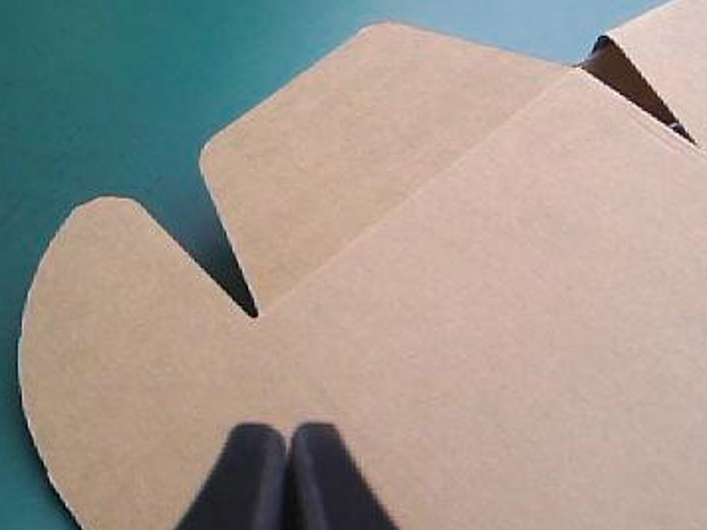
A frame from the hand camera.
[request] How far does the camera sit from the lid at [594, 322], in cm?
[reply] ~38cm.
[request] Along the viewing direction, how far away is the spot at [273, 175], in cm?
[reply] ~44cm.
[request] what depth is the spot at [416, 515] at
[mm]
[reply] ~352mm.
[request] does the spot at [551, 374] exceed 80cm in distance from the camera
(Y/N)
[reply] N.
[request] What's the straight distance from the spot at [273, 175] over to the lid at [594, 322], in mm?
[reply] ~153mm.
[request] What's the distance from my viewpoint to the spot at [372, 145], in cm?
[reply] ~44cm.
